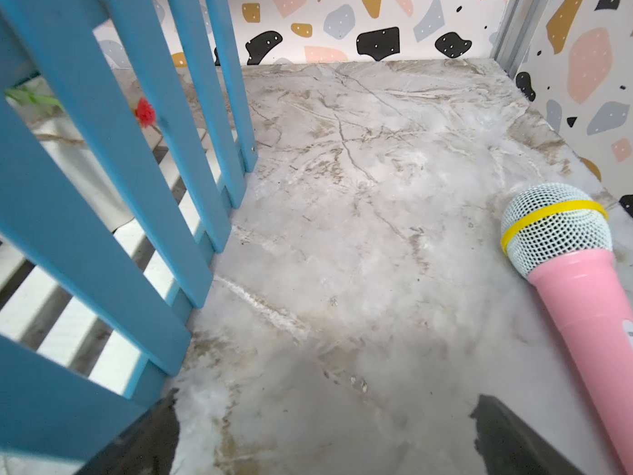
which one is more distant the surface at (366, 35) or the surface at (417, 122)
The surface at (366, 35).
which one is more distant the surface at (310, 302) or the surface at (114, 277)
The surface at (310, 302).
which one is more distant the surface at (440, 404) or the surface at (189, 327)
The surface at (189, 327).
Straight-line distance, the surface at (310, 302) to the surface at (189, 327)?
6.8 cm.
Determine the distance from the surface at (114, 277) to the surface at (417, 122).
27.4 cm.
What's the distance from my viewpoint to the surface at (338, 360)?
16.0 cm.
